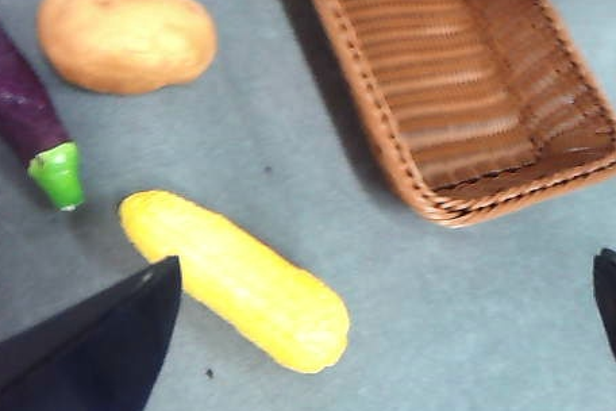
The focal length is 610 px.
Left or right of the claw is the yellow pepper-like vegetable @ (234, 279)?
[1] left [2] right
1
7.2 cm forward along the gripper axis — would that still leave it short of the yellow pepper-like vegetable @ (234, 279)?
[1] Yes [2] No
1
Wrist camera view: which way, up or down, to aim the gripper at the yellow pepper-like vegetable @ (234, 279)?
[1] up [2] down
2
